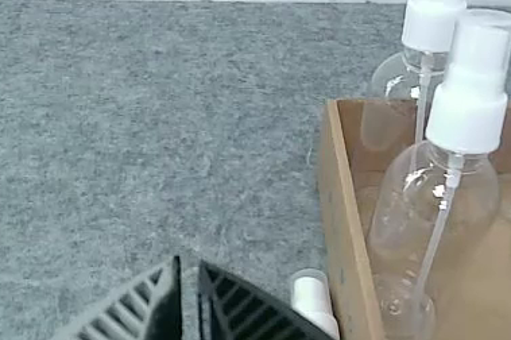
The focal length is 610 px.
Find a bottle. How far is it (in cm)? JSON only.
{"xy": [436, 207], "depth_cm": 22.8}
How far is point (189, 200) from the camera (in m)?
0.353
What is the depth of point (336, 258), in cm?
29.8
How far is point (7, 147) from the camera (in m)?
0.375
